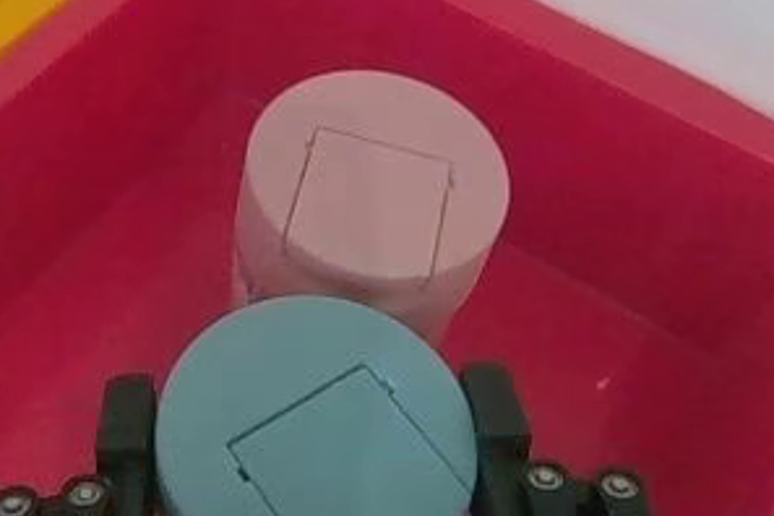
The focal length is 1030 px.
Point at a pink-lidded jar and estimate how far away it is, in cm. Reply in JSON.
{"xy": [368, 199], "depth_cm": 18.5}
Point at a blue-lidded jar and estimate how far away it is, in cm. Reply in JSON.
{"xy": [319, 431], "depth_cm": 16.3}
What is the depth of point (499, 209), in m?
0.186
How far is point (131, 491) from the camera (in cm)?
15.5
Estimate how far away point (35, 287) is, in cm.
25.7
